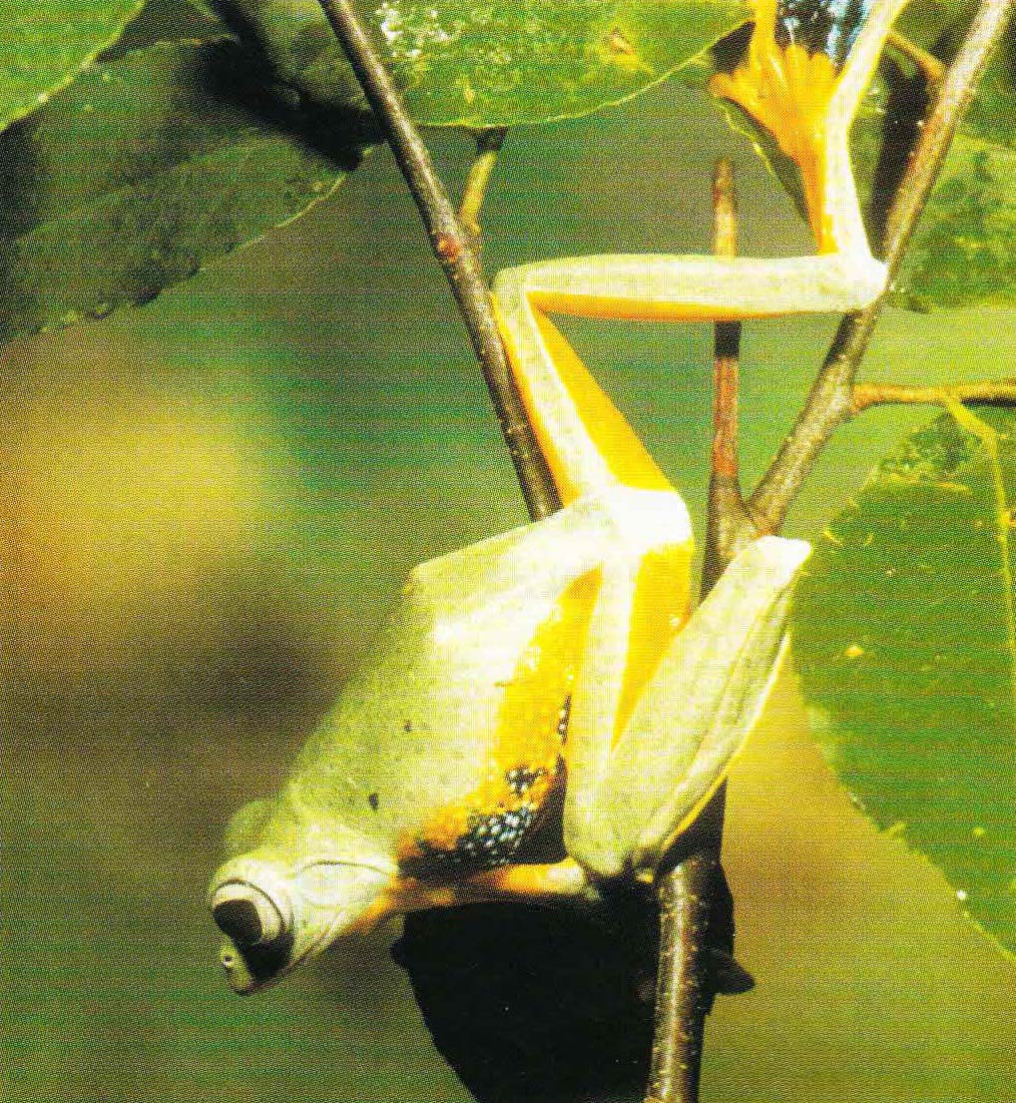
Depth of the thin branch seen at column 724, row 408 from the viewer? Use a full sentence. Relative to the camera, the thin branch seen at column 724, row 408 sits at a depth of 168 millimetres.
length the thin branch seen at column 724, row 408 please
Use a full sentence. The maximum extent of the thin branch seen at column 724, row 408 is roughly 41 millimetres.
